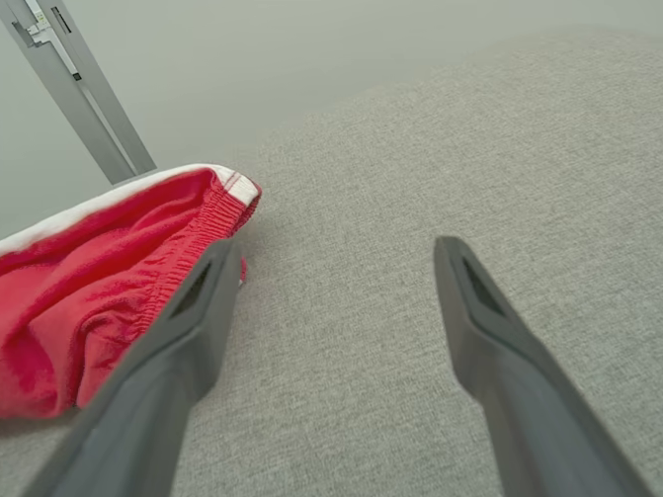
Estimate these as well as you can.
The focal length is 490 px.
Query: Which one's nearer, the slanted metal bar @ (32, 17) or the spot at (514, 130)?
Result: The spot at (514, 130)
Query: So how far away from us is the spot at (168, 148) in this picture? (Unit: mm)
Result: ~731 millimeters
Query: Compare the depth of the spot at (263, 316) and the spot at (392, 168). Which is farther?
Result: The spot at (392, 168)
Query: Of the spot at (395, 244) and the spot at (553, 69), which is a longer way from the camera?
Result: The spot at (553, 69)
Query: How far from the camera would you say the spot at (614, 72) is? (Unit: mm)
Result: ~339 millimeters
